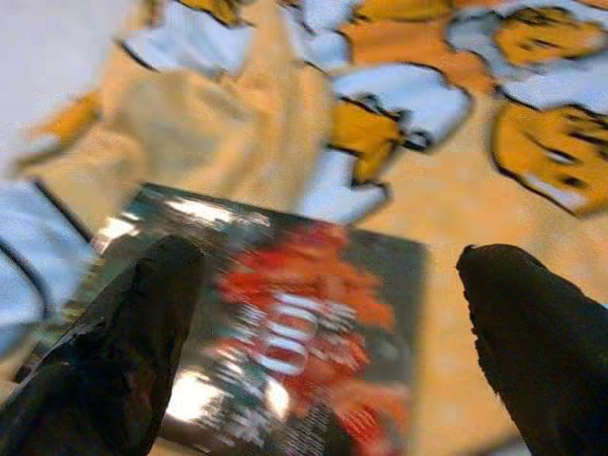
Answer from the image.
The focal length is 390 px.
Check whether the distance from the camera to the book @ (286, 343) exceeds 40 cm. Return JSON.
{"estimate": false}
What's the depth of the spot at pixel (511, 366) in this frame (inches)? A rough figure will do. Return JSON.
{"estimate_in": 3}
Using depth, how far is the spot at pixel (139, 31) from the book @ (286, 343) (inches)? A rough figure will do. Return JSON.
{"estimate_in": 13}
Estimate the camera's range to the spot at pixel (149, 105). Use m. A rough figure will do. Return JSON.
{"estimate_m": 0.27}
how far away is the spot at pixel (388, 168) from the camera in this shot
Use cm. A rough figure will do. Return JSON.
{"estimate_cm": 28}
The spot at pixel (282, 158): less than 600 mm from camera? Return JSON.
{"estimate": true}
